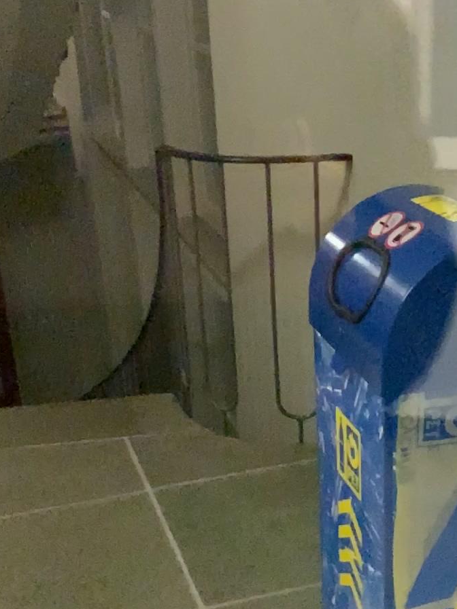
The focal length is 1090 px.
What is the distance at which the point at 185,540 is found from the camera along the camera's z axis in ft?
2.93

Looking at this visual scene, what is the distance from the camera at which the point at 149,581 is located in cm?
96

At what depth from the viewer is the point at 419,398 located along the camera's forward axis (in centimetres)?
163

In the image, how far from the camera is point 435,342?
43.4 inches

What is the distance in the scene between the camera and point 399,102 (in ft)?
2.84

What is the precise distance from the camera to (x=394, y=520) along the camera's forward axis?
5.48ft
